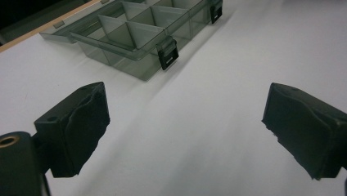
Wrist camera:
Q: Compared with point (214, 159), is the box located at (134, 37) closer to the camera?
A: no
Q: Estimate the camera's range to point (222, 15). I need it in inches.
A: 11.3 in
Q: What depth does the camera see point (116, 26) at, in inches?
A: 9.7 in
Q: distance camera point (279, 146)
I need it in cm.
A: 13.2 cm
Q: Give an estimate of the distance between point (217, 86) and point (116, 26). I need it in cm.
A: 16.5 cm
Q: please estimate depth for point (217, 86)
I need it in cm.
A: 18.3 cm
